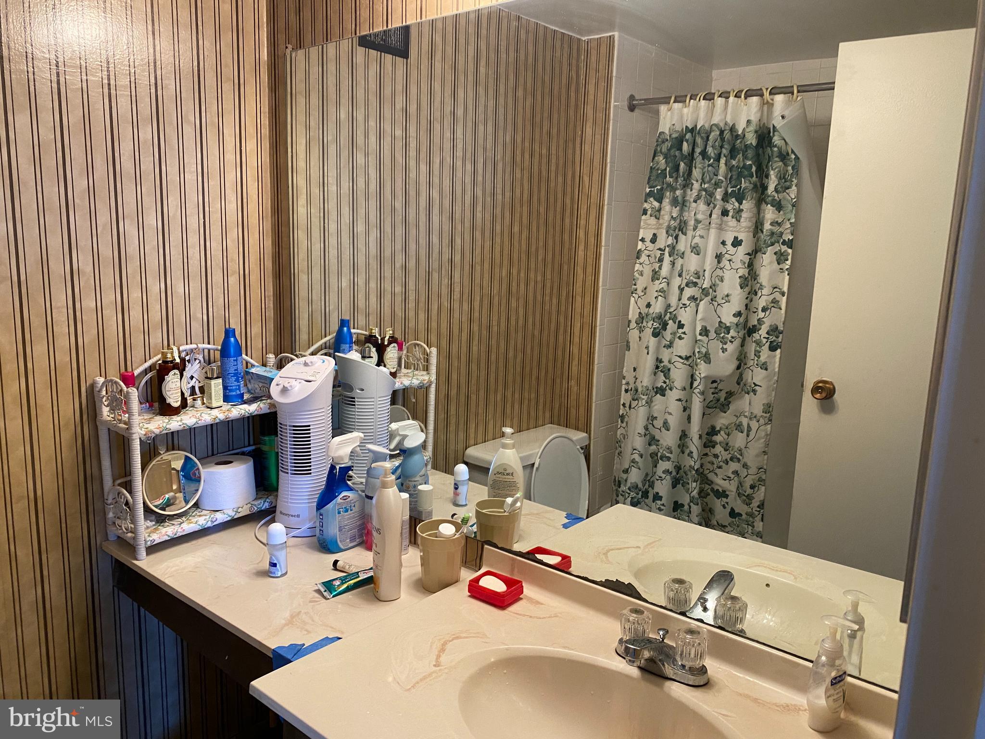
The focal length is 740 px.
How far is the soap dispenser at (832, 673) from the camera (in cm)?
109.8
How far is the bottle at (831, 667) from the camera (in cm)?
109.8
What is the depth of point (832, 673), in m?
1.072
